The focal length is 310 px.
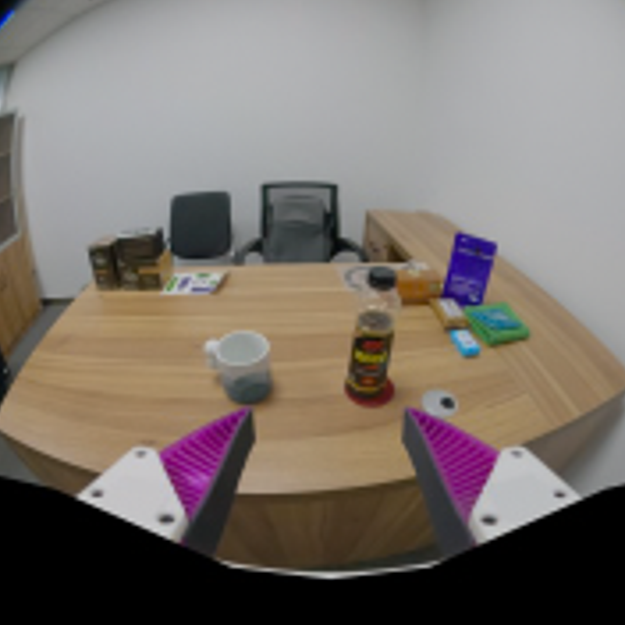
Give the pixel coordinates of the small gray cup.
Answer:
(243, 363)

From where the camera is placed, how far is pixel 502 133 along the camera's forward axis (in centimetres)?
101.5

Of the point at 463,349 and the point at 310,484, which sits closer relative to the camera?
the point at 310,484

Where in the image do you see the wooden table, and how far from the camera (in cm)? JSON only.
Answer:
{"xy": [147, 381], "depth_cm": 53.1}

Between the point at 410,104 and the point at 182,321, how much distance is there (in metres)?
1.925

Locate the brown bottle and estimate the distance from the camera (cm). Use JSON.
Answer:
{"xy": [374, 353], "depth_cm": 46.8}

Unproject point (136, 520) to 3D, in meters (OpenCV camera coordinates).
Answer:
(-0.048, 0.056, 0.057)

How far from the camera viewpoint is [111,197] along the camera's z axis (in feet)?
5.639

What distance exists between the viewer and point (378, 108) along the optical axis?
1.648 m

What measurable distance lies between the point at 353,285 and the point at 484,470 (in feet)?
2.696

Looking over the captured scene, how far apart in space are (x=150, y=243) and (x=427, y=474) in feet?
2.828

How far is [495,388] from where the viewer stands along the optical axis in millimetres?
532

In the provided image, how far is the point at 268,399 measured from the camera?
52.1 centimetres

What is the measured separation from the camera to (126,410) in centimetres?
46.4

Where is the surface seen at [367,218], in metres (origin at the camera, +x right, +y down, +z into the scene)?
(0.308, -0.531, 1.680)

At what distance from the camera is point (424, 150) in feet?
5.783

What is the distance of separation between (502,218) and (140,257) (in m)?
1.422

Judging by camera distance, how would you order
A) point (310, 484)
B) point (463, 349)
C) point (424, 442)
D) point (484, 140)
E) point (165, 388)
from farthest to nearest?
point (484, 140) → point (463, 349) → point (165, 388) → point (310, 484) → point (424, 442)

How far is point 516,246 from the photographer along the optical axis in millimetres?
1094

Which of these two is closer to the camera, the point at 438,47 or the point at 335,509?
the point at 335,509
